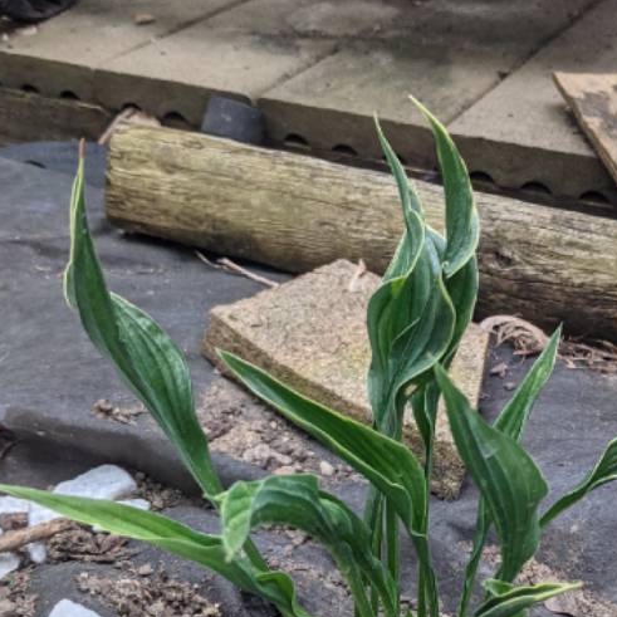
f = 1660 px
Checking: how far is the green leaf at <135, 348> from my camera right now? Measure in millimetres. roughly 757 mm
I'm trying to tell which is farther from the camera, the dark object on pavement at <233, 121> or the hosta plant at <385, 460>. the dark object on pavement
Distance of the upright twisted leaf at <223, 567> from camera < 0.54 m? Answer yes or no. no
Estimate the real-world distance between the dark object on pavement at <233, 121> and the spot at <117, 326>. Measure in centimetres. roughly 79.1 cm
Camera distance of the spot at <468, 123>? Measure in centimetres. roughly 146.2 cm
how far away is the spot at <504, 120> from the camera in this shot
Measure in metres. roughly 1.473 m
